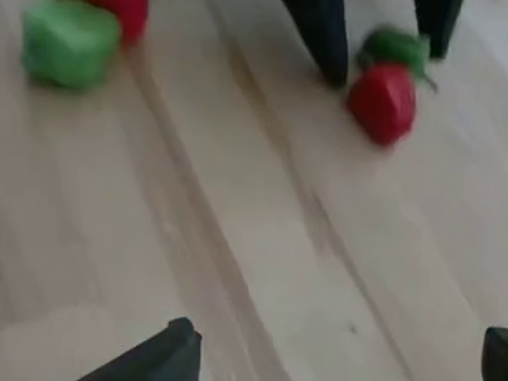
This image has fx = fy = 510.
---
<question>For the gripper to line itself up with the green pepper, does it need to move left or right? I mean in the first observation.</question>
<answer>right</answer>
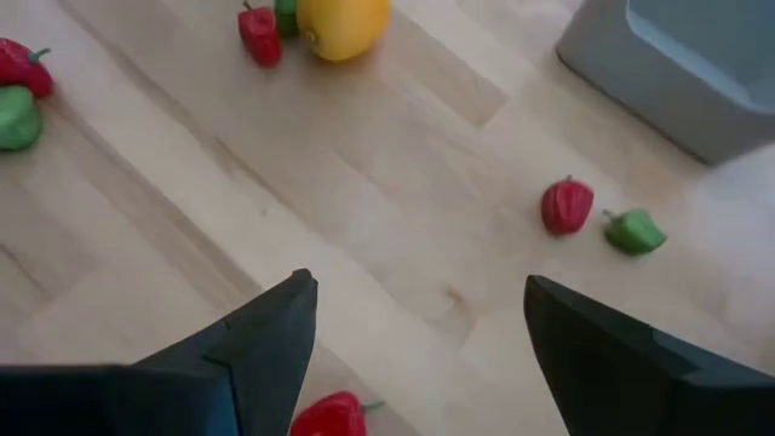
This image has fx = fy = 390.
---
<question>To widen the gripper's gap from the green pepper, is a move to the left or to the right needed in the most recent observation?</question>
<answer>right</answer>
